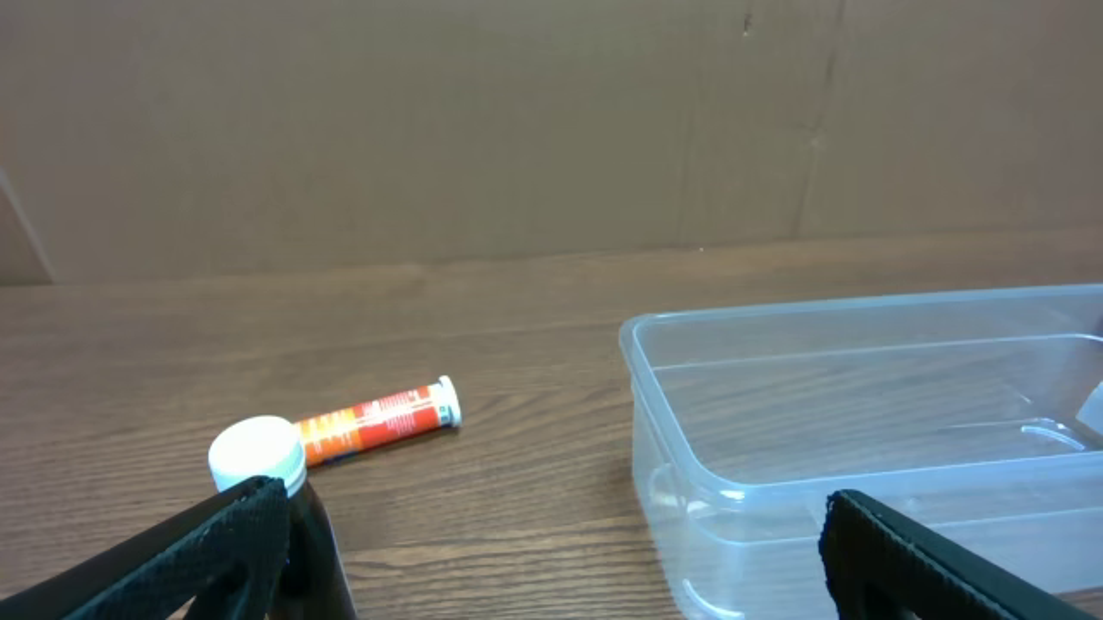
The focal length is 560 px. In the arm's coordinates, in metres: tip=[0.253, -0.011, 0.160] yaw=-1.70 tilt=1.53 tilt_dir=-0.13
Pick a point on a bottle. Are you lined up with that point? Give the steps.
Bottle: at (259, 446)
Going straight down, the gripper lands: below the picture
Error right in the picture ≈ -0.103 m
Error up in the picture ≈ 0.082 m
Picture right, in the arm's axes = (cos(yaw), sin(yaw)) = (cos(-1.70), sin(-1.70)) = (-0.129, -0.992)
Picture up, in the arm's axes = (-sin(yaw), cos(yaw)) = (0.992, -0.129)
Move = error right × picture right + error up × picture up = -0.103 × (-0.129, -0.992) + 0.082 × (0.992, -0.129) = (0.095, 0.092) m
Target = tip + move = (0.253, -0.011) + (0.095, 0.092) = (0.348, 0.081) m
Distance to move = √(0.095² + 0.092²) = 0.132 m
Lined up (within 0.02 m)? 0.132 ≥ 0.02, so no
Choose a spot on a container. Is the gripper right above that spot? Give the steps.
Container: at (909, 396)
Going straight down, the gripper lands: below the picture
Error right in the picture ≈ 0.229 m
Error up in the picture ≈ 0.220 m
Picture right, in the arm's axes = (cos(yaw), sin(yaw)) = (cos(-1.70), sin(-1.70)) = (-0.129, -0.992)
Picture up, in the arm's axes = (-sin(yaw), cos(yaw)) = (0.992, -0.129)
Move = error right × picture right + error up × picture up = 0.229 × (-0.129, -0.992) + 0.220 × (0.992, -0.129) = (0.189, -0.256) m
Target = tip + move = (0.253, -0.011) + (0.189, -0.256) = (0.442, -0.267) m
Distance to move = √(0.189² + (-0.256)²) = 0.318 m
Lined up (within 0.02 m)? 0.318 ≥ 0.02, so no
